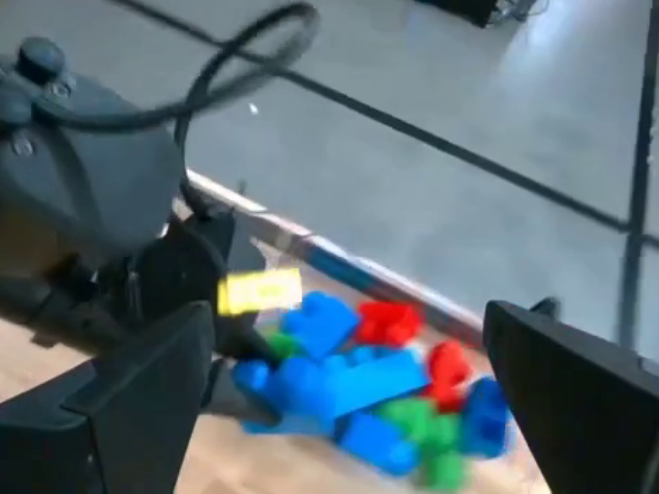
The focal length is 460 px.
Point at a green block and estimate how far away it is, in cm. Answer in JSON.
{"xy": [445, 467], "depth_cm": 40.4}
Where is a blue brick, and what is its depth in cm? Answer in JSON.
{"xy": [319, 323], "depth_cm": 44.1}
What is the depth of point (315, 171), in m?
1.829
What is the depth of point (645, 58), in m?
2.608
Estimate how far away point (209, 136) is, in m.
1.846
